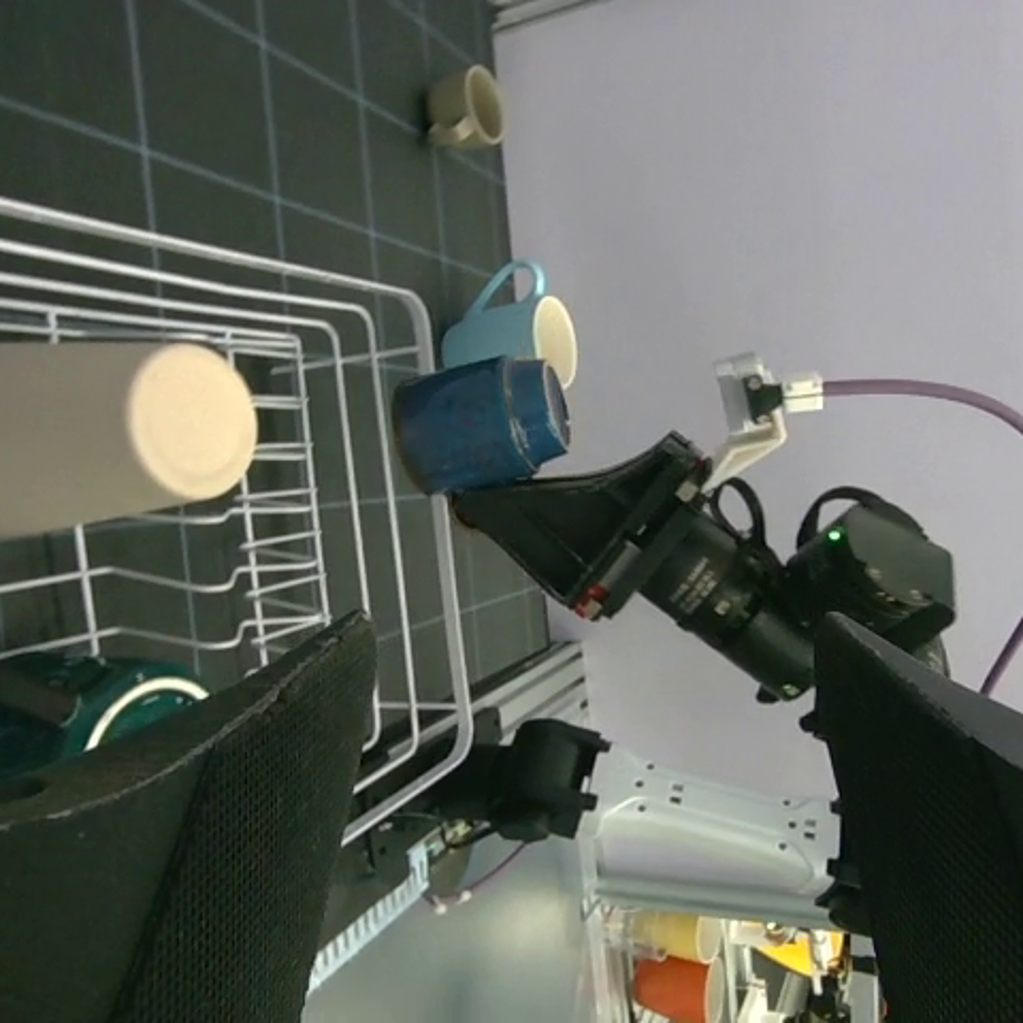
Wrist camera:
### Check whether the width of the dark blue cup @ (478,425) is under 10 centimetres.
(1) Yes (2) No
1

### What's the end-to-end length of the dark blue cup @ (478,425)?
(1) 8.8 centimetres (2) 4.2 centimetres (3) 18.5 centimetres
1

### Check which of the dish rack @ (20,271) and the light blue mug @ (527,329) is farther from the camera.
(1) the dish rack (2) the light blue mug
2

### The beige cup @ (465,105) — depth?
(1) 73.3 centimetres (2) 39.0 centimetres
1

